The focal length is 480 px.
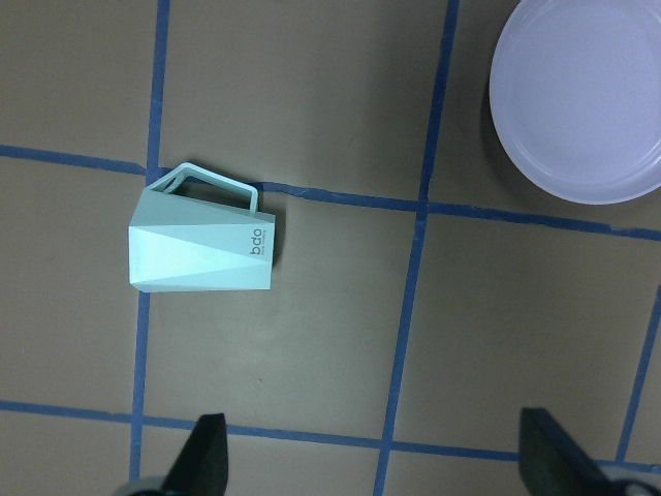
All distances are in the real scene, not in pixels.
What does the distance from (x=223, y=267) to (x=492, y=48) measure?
0.959 feet

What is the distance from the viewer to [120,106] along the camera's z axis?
0.41 m

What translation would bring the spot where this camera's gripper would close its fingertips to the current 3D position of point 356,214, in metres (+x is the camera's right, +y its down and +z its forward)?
(0.008, -0.088, 0.272)

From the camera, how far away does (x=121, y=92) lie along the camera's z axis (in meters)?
0.41

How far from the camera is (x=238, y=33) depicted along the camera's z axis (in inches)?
15.79

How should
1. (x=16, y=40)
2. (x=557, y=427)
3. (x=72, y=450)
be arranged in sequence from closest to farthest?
(x=557, y=427)
(x=16, y=40)
(x=72, y=450)

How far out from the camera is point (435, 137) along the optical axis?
1.388 ft

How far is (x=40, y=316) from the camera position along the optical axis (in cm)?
43.8

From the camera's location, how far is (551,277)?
45.1 cm

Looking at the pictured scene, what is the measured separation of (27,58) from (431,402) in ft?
1.56

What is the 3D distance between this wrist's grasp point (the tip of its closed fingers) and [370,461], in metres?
0.35

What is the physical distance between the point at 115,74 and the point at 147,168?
3.21 inches

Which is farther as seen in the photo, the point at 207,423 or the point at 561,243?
the point at 561,243

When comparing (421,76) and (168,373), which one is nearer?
(421,76)

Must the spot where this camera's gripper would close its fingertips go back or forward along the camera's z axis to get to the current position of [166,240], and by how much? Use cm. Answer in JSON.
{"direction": "forward", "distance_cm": 19.6}

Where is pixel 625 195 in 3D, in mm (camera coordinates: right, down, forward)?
(256, -45, 421)

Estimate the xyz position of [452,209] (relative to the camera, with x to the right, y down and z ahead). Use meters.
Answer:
(0.107, -0.034, 0.436)

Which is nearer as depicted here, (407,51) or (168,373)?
(407,51)

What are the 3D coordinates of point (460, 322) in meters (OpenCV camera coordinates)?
(0.119, 0.072, 0.456)

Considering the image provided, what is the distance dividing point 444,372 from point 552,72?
11.38 inches

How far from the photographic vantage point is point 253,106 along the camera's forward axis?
0.41 metres

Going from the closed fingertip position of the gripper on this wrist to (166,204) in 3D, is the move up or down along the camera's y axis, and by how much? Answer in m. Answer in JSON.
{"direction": "up", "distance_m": 0.092}

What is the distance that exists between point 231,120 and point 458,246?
0.762 feet

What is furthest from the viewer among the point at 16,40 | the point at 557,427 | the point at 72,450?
the point at 72,450

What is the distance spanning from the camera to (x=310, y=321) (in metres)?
0.45

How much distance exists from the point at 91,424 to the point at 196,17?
1.268 feet

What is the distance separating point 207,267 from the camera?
14.35 inches
